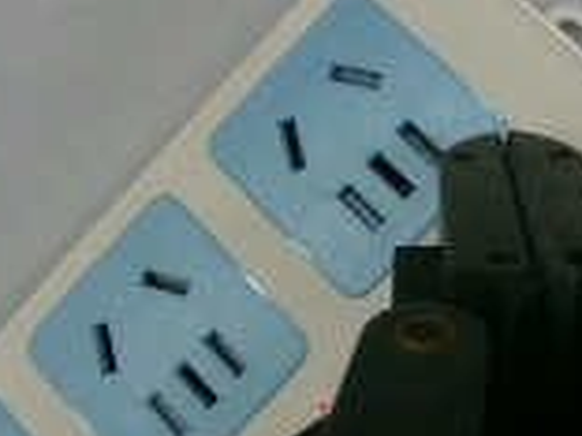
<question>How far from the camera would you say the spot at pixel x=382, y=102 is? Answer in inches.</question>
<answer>4.7 inches.</answer>
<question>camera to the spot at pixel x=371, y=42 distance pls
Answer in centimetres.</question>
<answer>12.0 centimetres.</answer>
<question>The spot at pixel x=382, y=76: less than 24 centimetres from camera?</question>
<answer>Yes.</answer>
